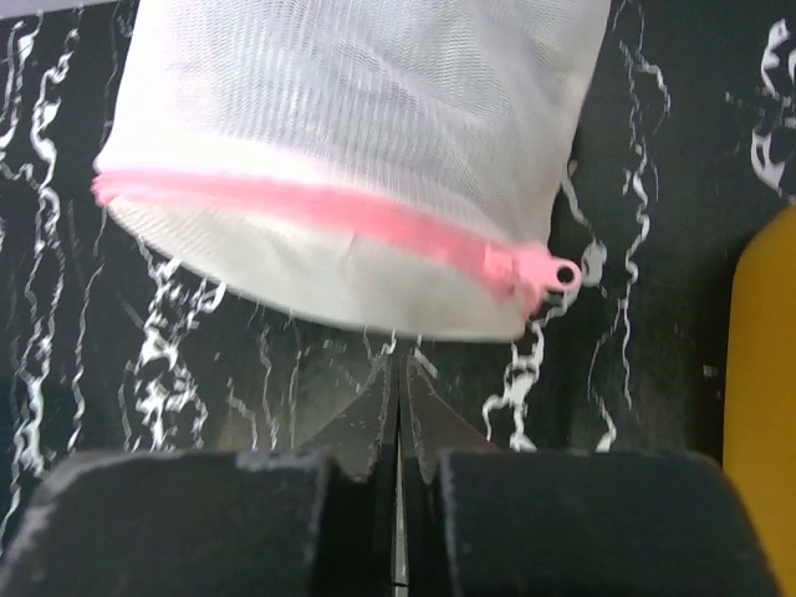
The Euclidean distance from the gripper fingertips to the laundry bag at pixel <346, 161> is 6.4 centimetres.
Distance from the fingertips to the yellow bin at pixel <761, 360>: 12.7 centimetres.
